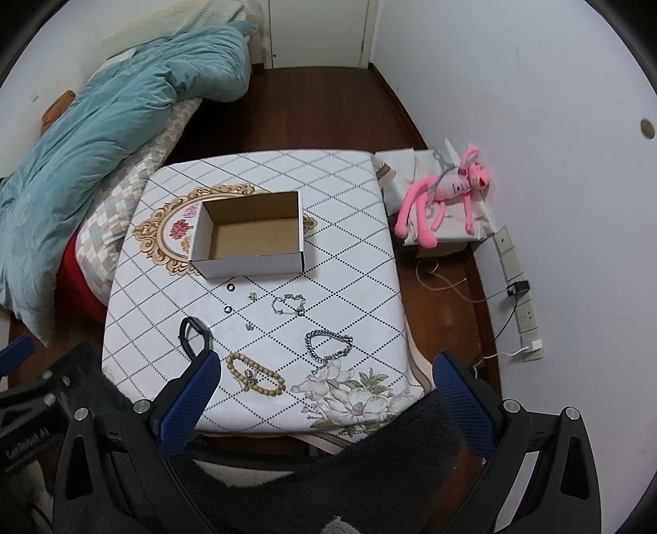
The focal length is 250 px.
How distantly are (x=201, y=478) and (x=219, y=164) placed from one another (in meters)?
0.64

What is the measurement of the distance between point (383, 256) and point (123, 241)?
1.982 ft

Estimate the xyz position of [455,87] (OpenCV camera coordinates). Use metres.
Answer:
(0.542, -0.804, 0.733)

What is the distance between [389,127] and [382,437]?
5.096 feet

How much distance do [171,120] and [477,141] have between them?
1.10m

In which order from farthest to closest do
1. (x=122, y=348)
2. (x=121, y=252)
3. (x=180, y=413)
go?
(x=121, y=252), (x=122, y=348), (x=180, y=413)

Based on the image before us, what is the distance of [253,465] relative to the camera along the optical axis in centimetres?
32.7

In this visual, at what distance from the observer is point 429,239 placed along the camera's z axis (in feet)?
2.29

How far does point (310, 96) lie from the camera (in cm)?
142.6

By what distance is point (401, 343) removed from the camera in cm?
38.9

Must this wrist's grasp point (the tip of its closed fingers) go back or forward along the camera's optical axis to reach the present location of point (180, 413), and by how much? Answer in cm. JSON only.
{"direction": "back", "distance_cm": 6.2}

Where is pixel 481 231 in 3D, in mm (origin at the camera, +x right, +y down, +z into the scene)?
(563, -173, 787)

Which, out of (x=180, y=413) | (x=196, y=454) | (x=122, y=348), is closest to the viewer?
(x=180, y=413)

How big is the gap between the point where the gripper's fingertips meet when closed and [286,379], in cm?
26.6

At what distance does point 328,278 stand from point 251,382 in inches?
8.32

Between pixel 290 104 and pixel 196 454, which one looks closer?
pixel 196 454

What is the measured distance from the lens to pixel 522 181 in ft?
1.81

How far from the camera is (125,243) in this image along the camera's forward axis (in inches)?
17.06

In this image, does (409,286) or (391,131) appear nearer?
(409,286)

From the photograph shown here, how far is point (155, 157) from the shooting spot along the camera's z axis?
21.68 inches

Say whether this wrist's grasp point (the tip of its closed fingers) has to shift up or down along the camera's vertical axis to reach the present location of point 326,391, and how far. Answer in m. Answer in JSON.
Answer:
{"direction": "down", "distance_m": 0.133}

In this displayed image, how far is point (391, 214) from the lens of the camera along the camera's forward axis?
849 mm

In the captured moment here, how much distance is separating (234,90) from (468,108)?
108.3 cm

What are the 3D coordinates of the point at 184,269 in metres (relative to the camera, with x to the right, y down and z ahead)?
(-0.266, -0.018, 0.420)

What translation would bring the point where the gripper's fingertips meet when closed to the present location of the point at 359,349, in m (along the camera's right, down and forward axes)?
(0.049, 0.074, 0.255)

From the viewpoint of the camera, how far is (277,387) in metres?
0.35

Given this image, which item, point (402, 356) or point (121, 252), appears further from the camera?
point (121, 252)
